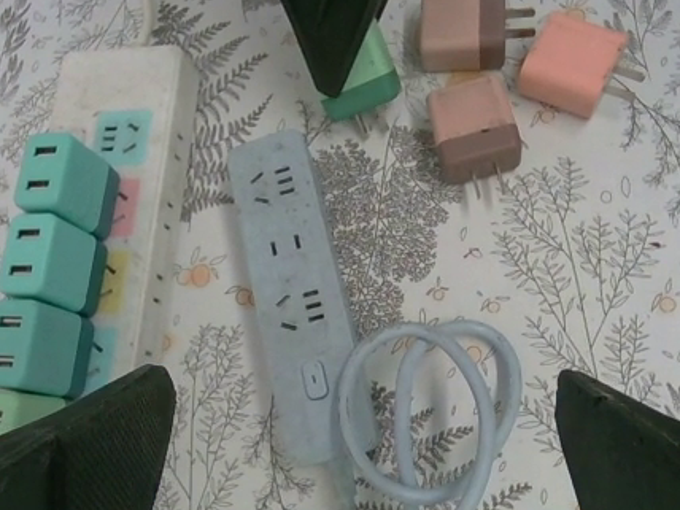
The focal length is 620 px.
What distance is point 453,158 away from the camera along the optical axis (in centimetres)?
31.8

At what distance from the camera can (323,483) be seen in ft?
0.999

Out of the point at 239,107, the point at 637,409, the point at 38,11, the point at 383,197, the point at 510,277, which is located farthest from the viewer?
the point at 38,11

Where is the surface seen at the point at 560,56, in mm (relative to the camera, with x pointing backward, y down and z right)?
(-320, -101, 112)

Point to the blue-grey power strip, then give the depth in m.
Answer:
(283,286), 0.312 m

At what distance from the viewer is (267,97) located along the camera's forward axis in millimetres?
383

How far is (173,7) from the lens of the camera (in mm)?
420

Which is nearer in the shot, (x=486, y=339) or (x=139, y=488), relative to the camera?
(x=139, y=488)

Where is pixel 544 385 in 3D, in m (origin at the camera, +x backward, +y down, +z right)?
(-0.297, 0.064, 0.100)

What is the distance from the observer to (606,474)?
0.113 metres

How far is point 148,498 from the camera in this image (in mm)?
130

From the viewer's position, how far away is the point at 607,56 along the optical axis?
315 millimetres

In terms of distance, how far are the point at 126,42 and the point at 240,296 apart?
19.7 cm

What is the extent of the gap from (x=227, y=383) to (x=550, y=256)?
0.597 feet

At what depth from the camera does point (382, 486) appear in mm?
255

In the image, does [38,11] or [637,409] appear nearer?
[637,409]

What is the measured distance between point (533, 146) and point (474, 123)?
1.62 inches

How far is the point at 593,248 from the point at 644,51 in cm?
11.7
